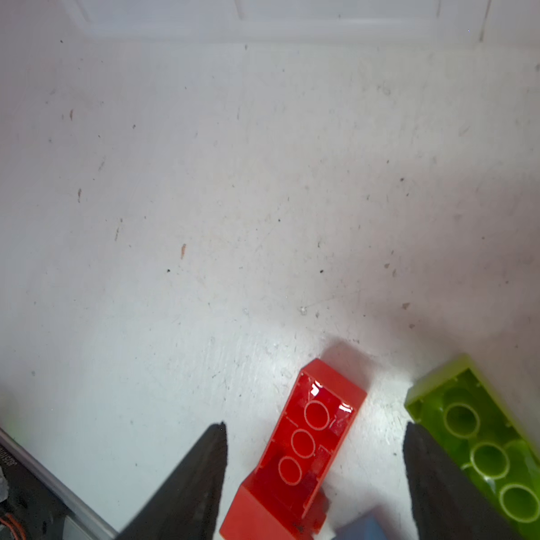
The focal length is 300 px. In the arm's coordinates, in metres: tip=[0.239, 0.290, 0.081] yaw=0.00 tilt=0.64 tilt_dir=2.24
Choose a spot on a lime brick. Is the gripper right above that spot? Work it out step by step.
Lime brick: at (485, 449)
Spot straight below the gripper: (364, 374)
Gap right in the image ≈ 0.053 m
Gap up in the image ≈ -0.016 m
Image right, in the arm's axes = (cos(yaw), sin(yaw)) = (cos(0.00), sin(0.00)) = (1.000, 0.000)
Image up, in the arm's axes = (-sin(yaw), cos(yaw)) = (0.000, 1.000)
Move = gap right × image right + gap up × image up = 0.053 × (1.000, 0.000) + (-0.016) × (0.000, 1.000) = (0.053, -0.016) m
New position = tip + move = (0.239, 0.290) + (0.053, -0.016) = (0.292, 0.274) m
Distance to move = √(0.053² + (-0.016)²) = 0.055 m
Lined up (within 0.02 m)? 0.055 ≥ 0.02, so no
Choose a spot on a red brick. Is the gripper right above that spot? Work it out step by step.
Red brick: at (294, 467)
Spot straight below the gripper: (364, 374)
Gap right in the image ≈ -0.030 m
Gap up in the image ≈ -0.041 m
Image right, in the arm's axes = (cos(yaw), sin(yaw)) = (cos(0.00), sin(0.00)) = (1.000, 0.000)
Image up, in the arm's axes = (-sin(yaw), cos(yaw)) = (0.000, 1.000)
Move = gap right × image right + gap up × image up = -0.030 × (1.000, 0.000) + (-0.041) × (0.000, 1.000) = (-0.030, -0.041) m
New position = tip + move = (0.239, 0.290) + (-0.030, -0.041) = (0.209, 0.249) m
Distance to move = √((-0.030)² + (-0.041)²) = 0.051 m
Lined up (within 0.02 m)? 0.051 ≥ 0.02, so no
